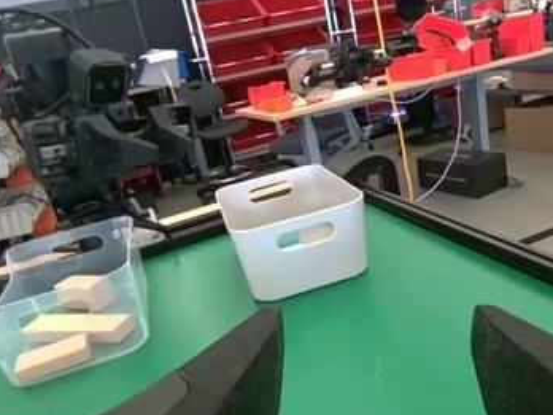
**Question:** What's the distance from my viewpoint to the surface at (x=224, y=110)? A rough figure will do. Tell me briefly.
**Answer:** Depth: 4.0 meters.

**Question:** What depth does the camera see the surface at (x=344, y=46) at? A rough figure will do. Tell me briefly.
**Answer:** Close to 2.8 meters.

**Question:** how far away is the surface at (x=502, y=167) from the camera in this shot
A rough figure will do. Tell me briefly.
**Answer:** Roughly 2.9 meters from the viewpoint.

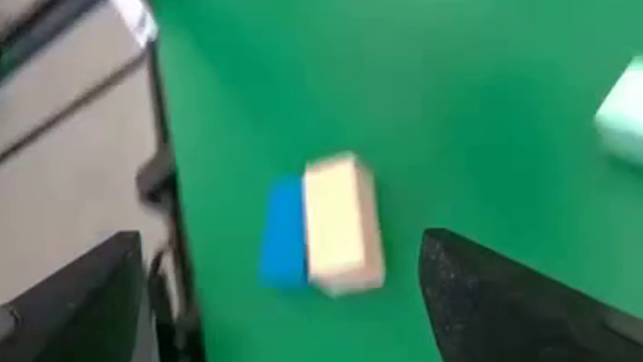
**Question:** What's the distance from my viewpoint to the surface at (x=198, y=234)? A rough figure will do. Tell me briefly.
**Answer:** Depth: 0.4 meters.

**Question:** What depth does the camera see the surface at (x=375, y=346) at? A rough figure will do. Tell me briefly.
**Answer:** Close to 0.3 meters.

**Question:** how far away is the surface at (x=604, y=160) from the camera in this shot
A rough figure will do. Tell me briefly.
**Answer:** Roughly 0.3 meters from the viewpoint.

